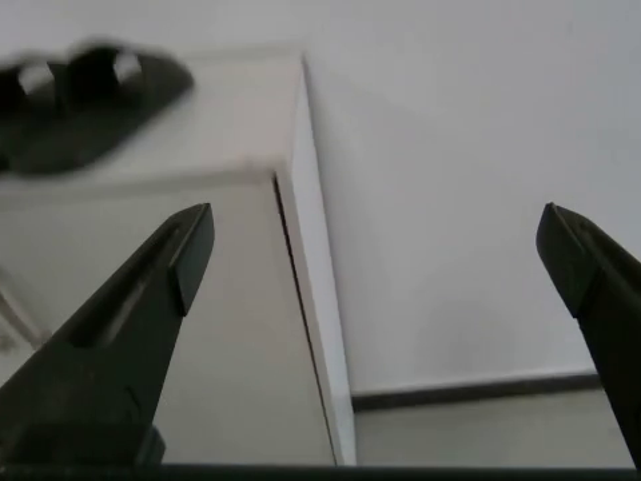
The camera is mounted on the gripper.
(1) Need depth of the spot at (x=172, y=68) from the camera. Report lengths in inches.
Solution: That's 15.7 inches.
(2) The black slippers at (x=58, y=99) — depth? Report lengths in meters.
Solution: Roughly 0.361 meters.
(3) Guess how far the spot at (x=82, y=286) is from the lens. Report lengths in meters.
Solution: Roughly 0.355 meters.
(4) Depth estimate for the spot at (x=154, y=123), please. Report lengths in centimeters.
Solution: 34.5 centimeters from the camera.
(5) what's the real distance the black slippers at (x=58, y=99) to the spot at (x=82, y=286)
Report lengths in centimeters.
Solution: It comes to 15.1 centimeters.
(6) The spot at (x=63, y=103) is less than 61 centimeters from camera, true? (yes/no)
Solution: yes
